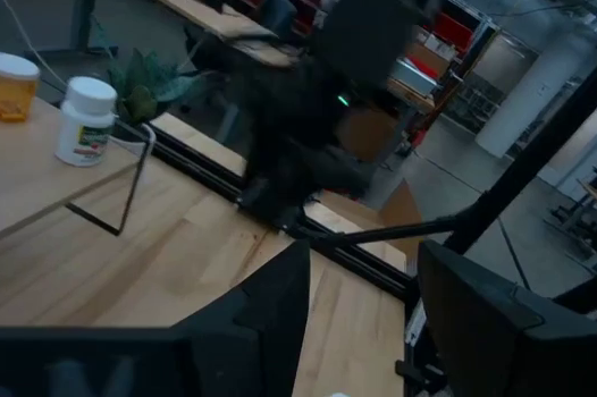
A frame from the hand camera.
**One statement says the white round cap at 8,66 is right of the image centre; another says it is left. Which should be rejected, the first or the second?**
the first

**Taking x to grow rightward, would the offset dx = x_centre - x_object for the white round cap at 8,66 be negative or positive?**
positive

